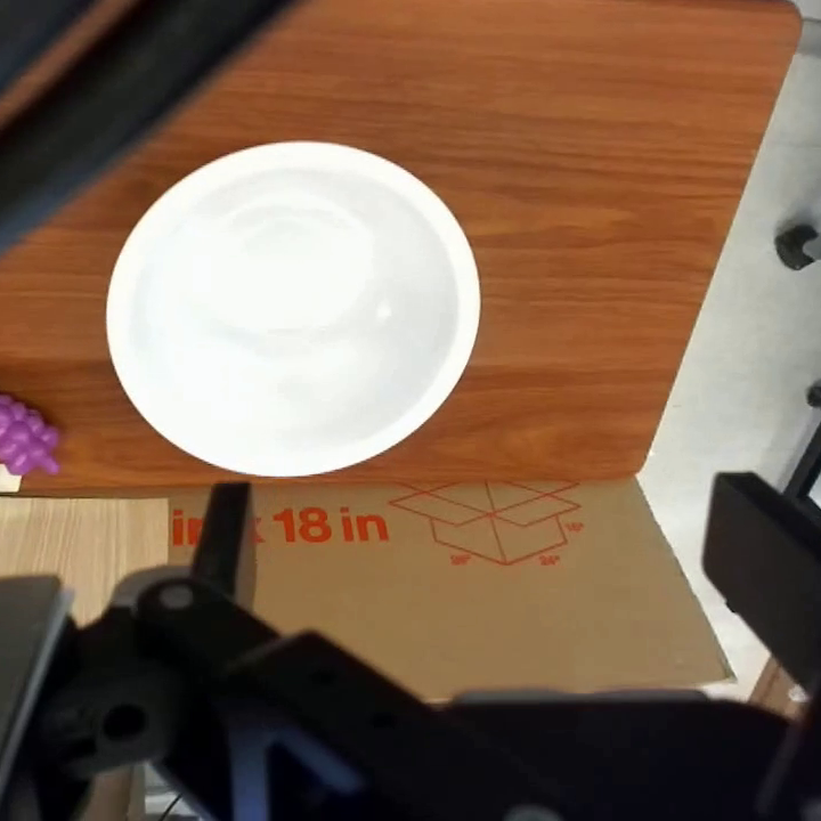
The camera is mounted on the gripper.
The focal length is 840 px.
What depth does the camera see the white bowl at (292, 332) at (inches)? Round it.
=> 21 in from the camera.
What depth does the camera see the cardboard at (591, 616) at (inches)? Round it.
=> 22 in from the camera.
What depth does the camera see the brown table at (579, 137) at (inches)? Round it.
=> 20 in from the camera.
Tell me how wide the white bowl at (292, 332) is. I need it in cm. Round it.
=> I'd say 21 cm.
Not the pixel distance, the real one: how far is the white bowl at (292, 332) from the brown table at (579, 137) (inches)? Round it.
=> About 8 in, straight-line.
